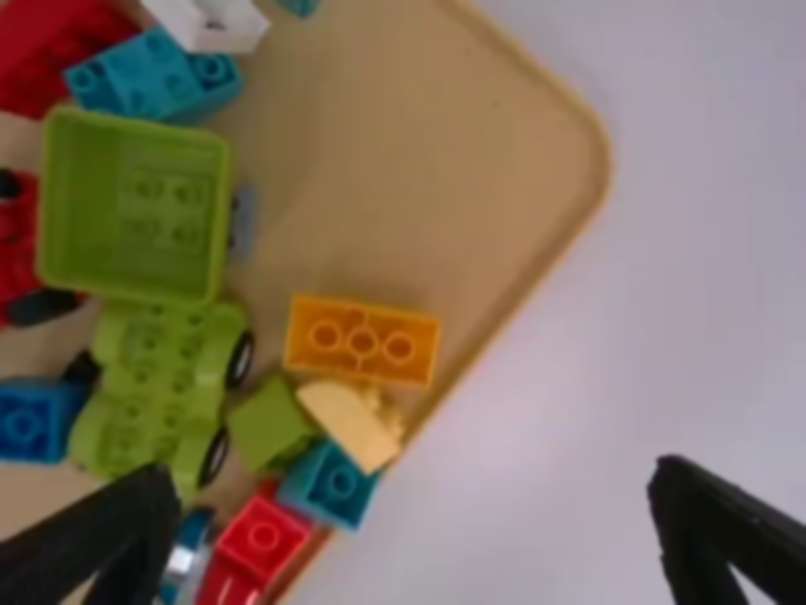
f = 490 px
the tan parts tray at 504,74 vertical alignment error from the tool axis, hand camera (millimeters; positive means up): 69
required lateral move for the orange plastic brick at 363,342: left
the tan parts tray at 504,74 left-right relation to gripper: right
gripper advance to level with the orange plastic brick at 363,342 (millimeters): 119
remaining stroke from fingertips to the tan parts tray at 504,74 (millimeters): 176
